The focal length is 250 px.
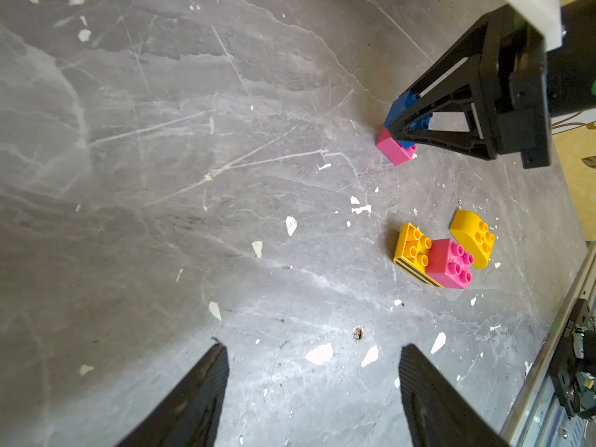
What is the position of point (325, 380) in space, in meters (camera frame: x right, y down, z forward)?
(0.020, 0.103, 0.178)

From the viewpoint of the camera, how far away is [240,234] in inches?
6.49

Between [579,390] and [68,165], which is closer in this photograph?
[68,165]

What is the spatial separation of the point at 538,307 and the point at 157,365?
0.481 metres

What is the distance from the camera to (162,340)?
0.453 ft

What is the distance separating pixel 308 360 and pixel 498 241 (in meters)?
0.311

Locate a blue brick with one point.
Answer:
[409, 101]

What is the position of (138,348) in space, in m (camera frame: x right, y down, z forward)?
(-0.081, 0.059, 0.133)

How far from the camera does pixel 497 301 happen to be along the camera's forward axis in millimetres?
299

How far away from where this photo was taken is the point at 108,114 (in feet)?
0.461

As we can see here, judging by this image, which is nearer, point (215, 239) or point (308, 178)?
point (215, 239)

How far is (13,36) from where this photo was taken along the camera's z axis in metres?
0.127

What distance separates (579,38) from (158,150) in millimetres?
241

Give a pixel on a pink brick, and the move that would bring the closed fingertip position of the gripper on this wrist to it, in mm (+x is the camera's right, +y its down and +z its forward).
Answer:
[395,148], offset (87, -114, 132)

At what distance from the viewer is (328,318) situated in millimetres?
186

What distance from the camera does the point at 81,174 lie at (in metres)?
0.132

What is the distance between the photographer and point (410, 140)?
0.208m

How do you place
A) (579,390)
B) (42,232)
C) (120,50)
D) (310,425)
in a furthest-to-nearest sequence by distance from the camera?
(579,390), (310,425), (120,50), (42,232)

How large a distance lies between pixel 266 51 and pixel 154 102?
95 mm
